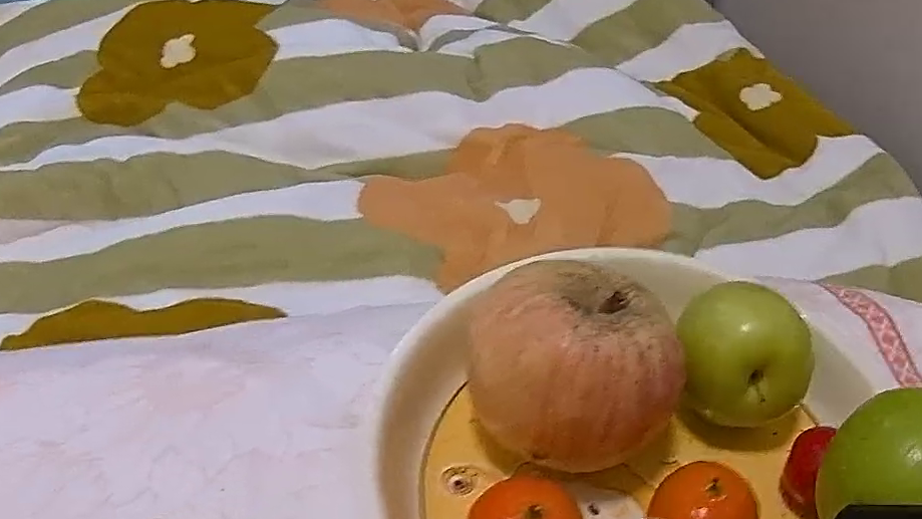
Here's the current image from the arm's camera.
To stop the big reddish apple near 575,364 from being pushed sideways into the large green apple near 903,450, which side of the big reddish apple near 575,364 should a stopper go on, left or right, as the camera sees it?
Right
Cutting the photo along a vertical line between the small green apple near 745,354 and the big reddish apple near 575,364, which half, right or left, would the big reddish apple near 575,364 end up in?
Left
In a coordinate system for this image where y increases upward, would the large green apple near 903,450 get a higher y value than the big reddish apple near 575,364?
No
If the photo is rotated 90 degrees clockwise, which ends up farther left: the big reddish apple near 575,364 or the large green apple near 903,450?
The large green apple
